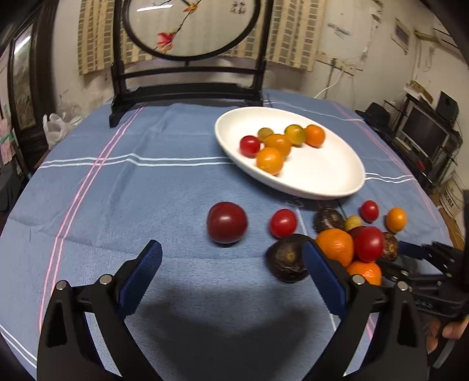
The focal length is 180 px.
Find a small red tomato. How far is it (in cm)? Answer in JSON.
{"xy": [284, 221], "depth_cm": 16.8}
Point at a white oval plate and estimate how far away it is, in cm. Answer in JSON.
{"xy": [331, 171], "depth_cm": 26.8}
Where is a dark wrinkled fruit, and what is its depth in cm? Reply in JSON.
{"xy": [326, 219], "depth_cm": 17.6}
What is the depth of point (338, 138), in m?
0.311
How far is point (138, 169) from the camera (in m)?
0.225
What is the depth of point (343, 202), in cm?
22.4
